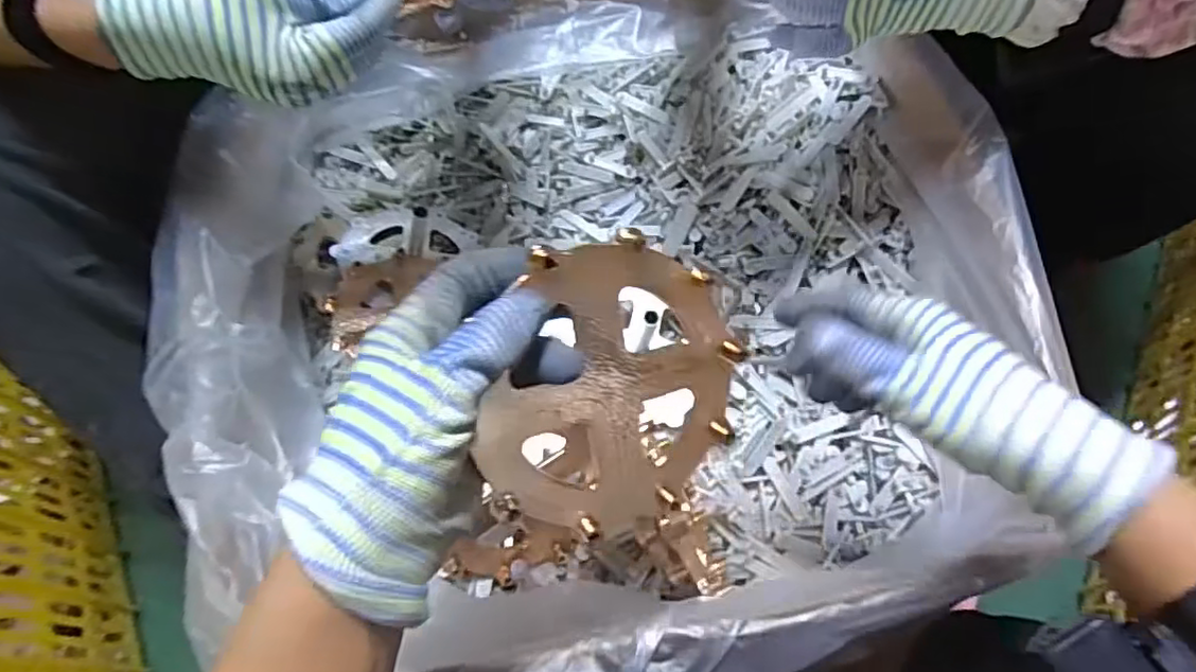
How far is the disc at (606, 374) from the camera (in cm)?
28.9
